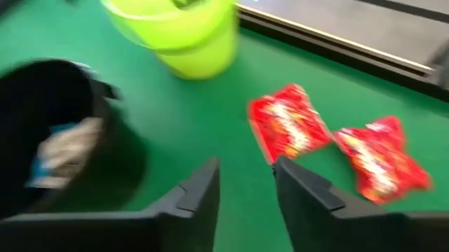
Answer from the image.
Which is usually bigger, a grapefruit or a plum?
A grapefruit
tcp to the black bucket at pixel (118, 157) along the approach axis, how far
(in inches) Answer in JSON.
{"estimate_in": 3.2}
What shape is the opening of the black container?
Round
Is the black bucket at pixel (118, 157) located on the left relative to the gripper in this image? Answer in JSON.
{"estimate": true}
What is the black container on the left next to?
A bright yellow-green bucket
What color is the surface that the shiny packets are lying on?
Green
